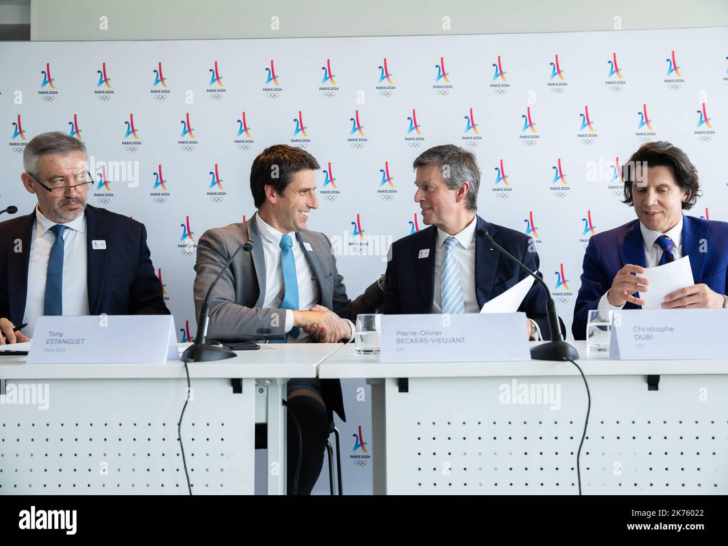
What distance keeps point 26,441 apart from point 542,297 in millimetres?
1746

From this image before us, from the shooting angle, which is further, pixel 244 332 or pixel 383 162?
pixel 383 162

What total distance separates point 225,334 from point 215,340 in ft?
0.17

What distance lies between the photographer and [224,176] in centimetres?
314

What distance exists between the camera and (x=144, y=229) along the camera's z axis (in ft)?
8.66

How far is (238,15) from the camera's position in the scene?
3.17m

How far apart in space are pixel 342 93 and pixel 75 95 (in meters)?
1.39

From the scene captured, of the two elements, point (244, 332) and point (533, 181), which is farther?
point (533, 181)

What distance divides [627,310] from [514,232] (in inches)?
45.1

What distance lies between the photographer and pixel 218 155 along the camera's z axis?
314cm

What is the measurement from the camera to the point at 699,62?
3.05 metres

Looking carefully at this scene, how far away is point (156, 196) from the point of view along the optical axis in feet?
10.3

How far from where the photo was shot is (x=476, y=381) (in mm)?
1282

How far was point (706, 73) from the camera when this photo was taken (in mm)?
3039

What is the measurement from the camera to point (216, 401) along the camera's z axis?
1312mm

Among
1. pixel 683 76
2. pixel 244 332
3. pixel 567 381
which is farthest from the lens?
pixel 683 76

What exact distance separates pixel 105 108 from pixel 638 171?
101 inches

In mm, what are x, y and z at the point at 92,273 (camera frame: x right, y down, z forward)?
(-1096, 3, 2446)

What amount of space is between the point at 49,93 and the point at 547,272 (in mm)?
2731

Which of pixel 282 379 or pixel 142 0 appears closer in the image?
pixel 282 379

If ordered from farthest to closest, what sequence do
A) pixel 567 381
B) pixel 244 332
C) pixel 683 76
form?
pixel 683 76 → pixel 244 332 → pixel 567 381

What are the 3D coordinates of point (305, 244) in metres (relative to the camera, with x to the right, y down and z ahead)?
(-0.25, -0.12, 2.59)

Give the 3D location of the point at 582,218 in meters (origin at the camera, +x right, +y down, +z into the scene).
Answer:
(1.10, -0.28, 3.07)
